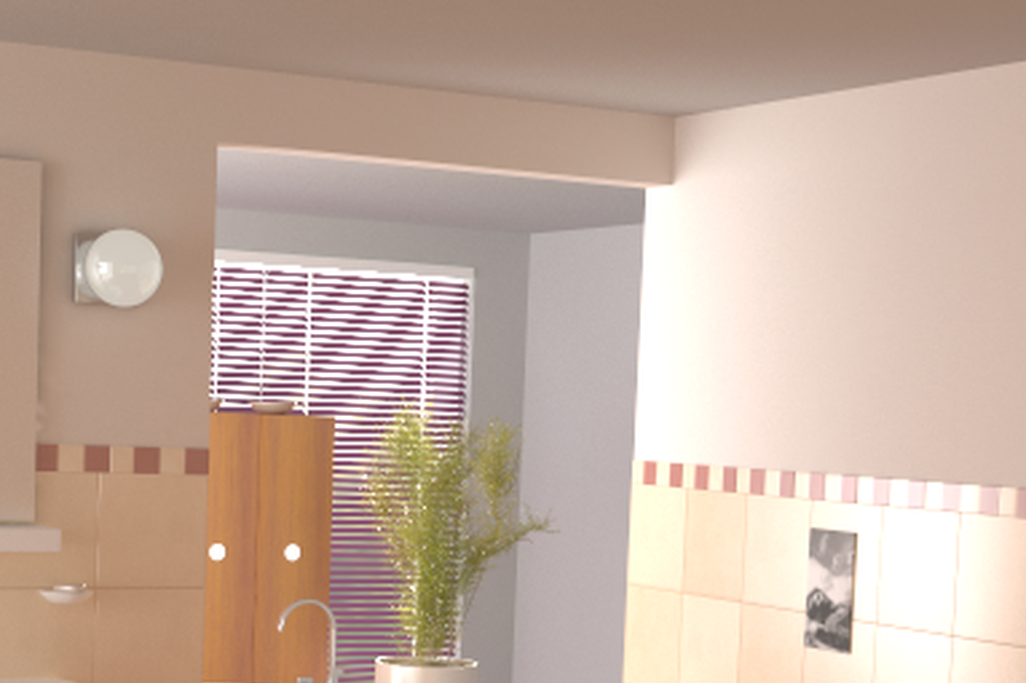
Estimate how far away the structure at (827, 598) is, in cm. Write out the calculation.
Edges: (833, 529), (828, 649)
Physical span ≈ 27.7 cm
Span in pixels = √((833 − 828)² + (649 − 529)²) = 120 px
Focal length ≈ 2380 px
Distance = focal length × physical span / span in pixels = 2380 × 27.7 / 120 = 549.4 cm
